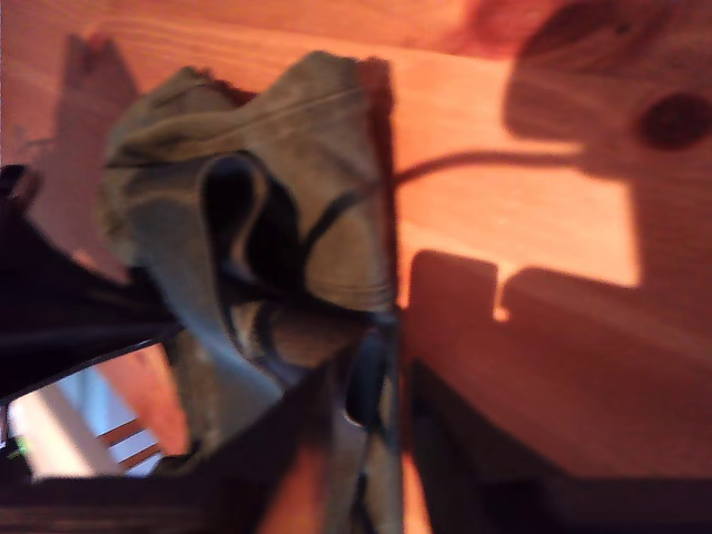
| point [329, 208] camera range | 15 cm |
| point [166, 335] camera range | 23 cm |
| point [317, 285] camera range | 16 cm |
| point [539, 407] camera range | 13 cm |
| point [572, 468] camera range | 13 cm |
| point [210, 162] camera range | 16 cm |
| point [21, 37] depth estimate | 36 cm |
